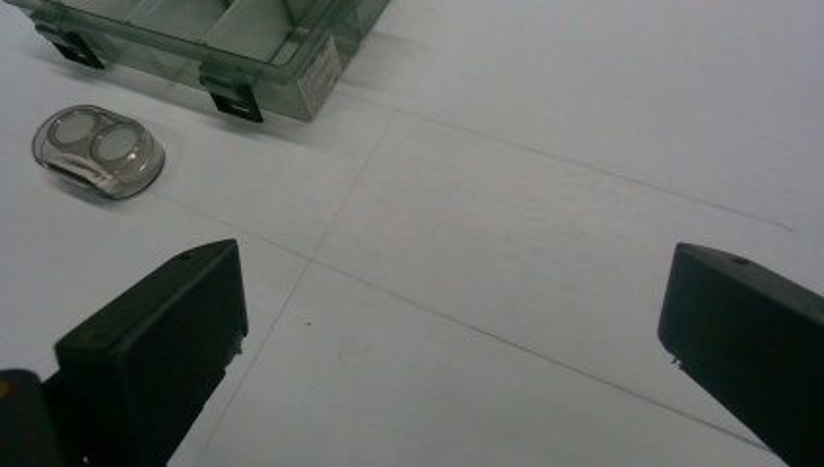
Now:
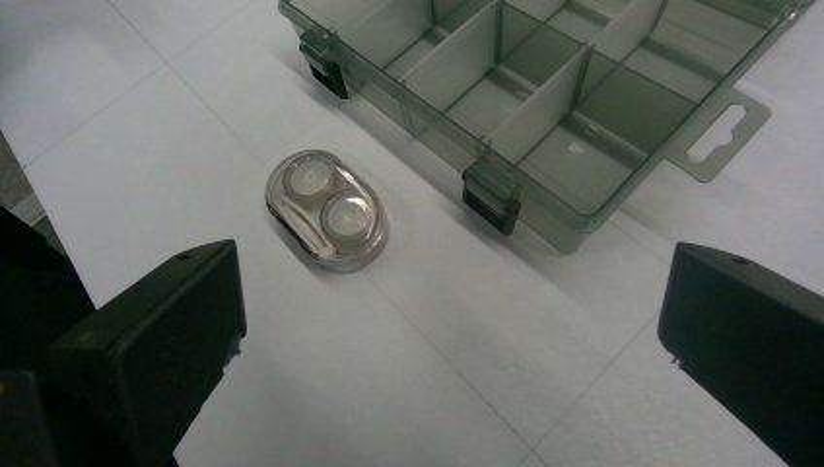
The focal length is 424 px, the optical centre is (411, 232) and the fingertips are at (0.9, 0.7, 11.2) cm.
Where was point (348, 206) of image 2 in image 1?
[114, 137]
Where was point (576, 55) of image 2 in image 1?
out of view
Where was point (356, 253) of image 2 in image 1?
[134, 175]
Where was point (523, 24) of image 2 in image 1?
out of view
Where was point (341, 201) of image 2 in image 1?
[107, 135]
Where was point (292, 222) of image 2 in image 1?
[65, 166]
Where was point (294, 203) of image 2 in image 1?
[64, 152]
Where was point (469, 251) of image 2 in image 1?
[233, 146]
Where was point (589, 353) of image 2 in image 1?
[339, 180]
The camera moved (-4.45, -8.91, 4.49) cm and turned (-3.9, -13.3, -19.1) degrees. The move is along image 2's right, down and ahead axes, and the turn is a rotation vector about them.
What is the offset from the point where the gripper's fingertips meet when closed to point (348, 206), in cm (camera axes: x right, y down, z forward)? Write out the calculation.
Same point in image 1: (114, 137)
Lens distortion: small
Corrected for the turn = (114, 137) rotated by (3.9, 13.3, 19.1) degrees = (281, 50)
Disparity in y = 50 - 206 = -156 px
Pixels from centre = 50 - 232 = -182 px
Depth = (focal length × move down - pixels from centre × move ahead) / disparity = (424 × (-8.91) - (-182) × 4.49) / (-156) = (-3777.84 - (-817.18)) / (-156) = -2960.66 / (-156) = 19.0 cm
Right of the camera = (x - centre x) × depth / focal length = (348 - 411) × 19.0 / 424 = -2.8 cm
Down from the camera = (y - centre y) × depth / focal length = (206 - 232) × 19.0 / 424 = -1.2 cm
From the fingertips = (right, down, depth) - fingertips = (-2.8, -1.2, 19.0) - (0.9, 0.7, 11.2) = (-3.7, -1.9, 7.8) cm
If I closed now, would that point be between the fingertips? no
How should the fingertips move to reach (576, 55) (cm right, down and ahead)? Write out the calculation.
Same point in image 1: out of view, so can't triangulate
Depth ≈ 16.9 cm
Right of the camera = (x - centre x) × depth / focal length = (576 - 411) × 16.9 / 424 = 6.6 cm
Down from the camera = (y - centre y) × depth / focal length = (55 - 232) × 16.9 / 424 = -7.1 cm
From the fingertips = (right, down, depth) - fingertips = (6.6, -7.1, 16.9) - (0.9, 0.7, 11.2) = (5.7, -7.8, 5.7) cm
If I closed now, would that point be between the fingertips? no
